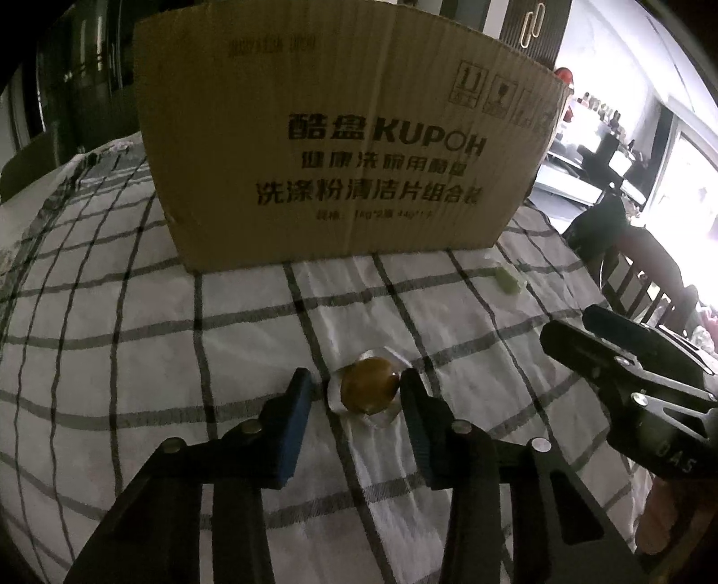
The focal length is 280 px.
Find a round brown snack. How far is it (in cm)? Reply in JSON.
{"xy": [370, 384], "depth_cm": 12.0}
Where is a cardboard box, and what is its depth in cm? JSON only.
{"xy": [303, 128], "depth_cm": 9.9}
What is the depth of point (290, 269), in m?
0.17
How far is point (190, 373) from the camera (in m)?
0.12
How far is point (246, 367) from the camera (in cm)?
12.8
